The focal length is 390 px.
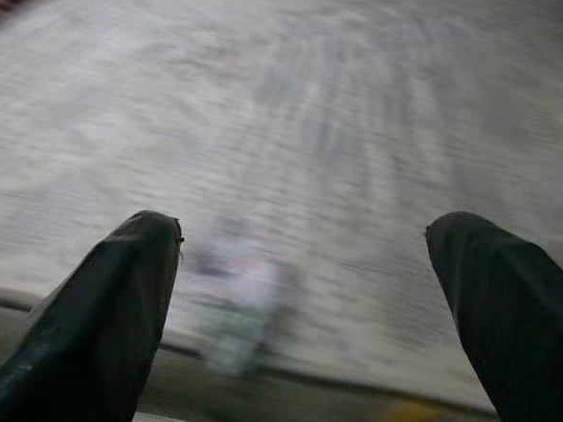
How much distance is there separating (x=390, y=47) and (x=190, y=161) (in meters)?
0.424

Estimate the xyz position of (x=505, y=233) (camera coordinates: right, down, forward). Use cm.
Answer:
(4.7, 0.5, 8.3)

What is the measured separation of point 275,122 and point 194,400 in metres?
0.294

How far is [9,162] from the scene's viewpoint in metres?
0.352

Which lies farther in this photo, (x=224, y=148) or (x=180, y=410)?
(x=224, y=148)

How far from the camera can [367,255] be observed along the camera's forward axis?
31.4cm

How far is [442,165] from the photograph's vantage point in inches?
16.32

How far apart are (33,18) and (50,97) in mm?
237

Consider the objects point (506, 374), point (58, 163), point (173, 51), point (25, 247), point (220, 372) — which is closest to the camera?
point (506, 374)

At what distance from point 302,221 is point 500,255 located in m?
0.259

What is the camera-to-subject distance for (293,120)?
17.51 inches

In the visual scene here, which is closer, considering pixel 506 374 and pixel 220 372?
pixel 506 374

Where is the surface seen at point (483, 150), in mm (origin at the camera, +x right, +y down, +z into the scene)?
(229, -69, 444)

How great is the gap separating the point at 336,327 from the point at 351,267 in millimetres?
54

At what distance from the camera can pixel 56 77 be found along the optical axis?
46.0 centimetres

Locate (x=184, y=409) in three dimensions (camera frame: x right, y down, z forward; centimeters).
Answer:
(-6.1, 12.5, 24.9)

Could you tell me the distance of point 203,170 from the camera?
0.367 m

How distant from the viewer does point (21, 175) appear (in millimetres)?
341

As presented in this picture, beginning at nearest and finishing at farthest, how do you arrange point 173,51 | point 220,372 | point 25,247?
point 220,372, point 25,247, point 173,51

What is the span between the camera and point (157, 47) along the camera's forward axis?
542 mm

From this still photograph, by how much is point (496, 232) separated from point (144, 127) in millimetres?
385

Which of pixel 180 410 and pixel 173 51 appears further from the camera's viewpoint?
pixel 173 51

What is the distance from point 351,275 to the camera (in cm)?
29.9
